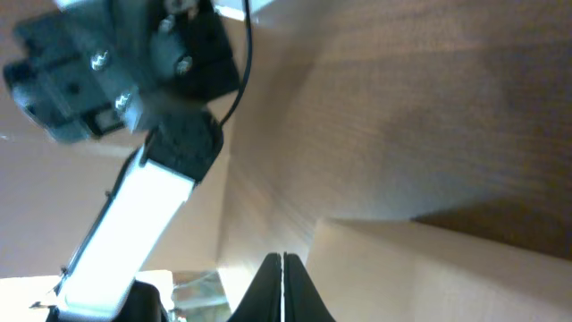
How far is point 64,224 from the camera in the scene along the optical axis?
2.545ft

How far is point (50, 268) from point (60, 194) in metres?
0.206

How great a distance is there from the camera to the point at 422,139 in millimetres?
267

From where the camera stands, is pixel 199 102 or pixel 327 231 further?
pixel 327 231

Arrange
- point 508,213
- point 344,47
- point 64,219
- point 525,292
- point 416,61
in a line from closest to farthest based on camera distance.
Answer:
1. point 525,292
2. point 508,213
3. point 416,61
4. point 344,47
5. point 64,219

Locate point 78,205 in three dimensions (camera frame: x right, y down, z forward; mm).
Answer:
(-558, 123, 781)

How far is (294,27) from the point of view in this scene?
0.539m

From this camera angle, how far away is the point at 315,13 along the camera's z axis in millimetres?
467

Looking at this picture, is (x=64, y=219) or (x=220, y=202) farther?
(x=220, y=202)

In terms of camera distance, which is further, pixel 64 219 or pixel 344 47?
pixel 64 219

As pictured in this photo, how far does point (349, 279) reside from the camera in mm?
191

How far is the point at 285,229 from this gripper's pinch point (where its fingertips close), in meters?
0.430

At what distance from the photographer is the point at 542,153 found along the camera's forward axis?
0.604 ft

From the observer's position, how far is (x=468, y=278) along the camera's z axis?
0.389 ft

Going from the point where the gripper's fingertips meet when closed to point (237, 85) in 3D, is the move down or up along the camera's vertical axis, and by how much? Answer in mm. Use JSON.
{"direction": "up", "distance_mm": 83}

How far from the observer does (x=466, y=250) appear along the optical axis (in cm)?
15.3

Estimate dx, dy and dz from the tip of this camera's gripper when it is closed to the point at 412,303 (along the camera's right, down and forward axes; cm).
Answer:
(6.5, 3.7, 5.0)

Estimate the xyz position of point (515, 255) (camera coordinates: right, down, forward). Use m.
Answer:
(0.128, 0.053, 0.158)

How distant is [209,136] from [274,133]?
334 mm

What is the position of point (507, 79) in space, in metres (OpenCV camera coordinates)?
(0.160, -0.058, 0.205)

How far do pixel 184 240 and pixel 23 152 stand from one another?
1.622ft

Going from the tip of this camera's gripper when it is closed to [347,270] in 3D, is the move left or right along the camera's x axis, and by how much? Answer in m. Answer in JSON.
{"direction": "right", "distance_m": 0.043}

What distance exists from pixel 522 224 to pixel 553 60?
0.107 m

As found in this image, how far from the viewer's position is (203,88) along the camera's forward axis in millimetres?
179

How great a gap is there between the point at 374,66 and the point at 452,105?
0.116 metres

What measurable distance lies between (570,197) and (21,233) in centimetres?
103.7

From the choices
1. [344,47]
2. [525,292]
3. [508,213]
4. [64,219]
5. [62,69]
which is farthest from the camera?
[64,219]
